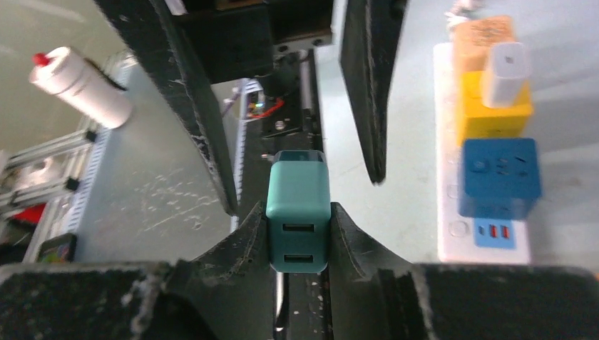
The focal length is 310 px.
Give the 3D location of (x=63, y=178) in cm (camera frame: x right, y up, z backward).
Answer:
(-48.7, -1.8, -63.0)

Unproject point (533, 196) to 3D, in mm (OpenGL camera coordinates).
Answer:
(192, -21, -248)

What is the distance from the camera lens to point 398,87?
17.99 inches

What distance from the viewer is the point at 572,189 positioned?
0.315 meters

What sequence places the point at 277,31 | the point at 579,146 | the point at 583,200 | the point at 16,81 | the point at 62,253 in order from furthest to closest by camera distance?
the point at 16,81
the point at 62,253
the point at 579,146
the point at 583,200
the point at 277,31

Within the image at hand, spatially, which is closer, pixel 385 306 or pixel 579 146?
pixel 385 306

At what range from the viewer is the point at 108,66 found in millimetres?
831

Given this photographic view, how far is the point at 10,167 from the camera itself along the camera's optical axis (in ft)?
2.519

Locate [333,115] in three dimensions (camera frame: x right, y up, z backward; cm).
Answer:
(5.3, 8.5, -47.8)

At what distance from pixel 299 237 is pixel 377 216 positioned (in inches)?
10.84

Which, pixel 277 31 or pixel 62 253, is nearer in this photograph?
pixel 277 31

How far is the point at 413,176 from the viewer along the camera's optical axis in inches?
15.17

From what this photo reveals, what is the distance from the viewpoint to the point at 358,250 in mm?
86

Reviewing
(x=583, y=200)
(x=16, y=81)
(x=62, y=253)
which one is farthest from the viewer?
(x=16, y=81)

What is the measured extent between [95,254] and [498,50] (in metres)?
0.636

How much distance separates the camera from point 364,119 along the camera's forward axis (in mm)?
147

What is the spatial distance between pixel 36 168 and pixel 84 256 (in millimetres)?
371

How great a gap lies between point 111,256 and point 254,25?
516 mm

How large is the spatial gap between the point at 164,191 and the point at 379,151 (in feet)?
1.568

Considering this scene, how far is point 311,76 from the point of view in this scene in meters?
0.529

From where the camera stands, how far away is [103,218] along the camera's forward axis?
1.840 feet
